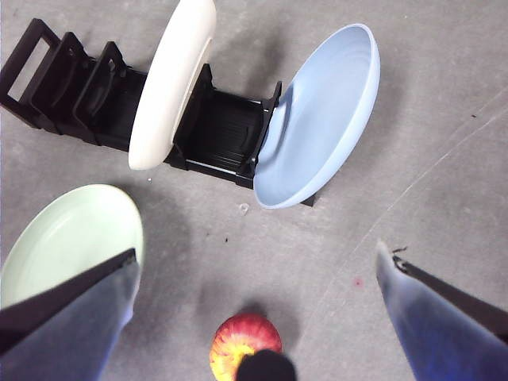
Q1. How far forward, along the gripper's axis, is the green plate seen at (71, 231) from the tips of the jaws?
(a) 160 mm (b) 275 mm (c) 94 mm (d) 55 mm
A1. b

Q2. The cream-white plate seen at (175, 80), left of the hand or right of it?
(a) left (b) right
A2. a

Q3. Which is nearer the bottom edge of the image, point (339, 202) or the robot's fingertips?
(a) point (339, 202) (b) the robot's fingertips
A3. b

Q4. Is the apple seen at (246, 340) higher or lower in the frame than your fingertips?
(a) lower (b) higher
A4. a

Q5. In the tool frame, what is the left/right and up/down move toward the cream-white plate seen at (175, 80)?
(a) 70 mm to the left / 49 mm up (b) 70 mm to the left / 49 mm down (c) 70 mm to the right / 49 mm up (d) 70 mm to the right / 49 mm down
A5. a

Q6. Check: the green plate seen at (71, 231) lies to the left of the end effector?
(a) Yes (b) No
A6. a

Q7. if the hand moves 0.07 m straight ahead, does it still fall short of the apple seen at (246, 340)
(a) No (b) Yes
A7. b

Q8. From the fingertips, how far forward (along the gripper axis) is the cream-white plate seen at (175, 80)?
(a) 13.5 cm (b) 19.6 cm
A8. b

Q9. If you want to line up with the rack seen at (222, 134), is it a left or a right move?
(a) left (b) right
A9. a

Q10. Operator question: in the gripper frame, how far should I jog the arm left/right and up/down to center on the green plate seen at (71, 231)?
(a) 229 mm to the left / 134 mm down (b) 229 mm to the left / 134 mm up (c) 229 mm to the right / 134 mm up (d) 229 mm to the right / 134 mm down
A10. a

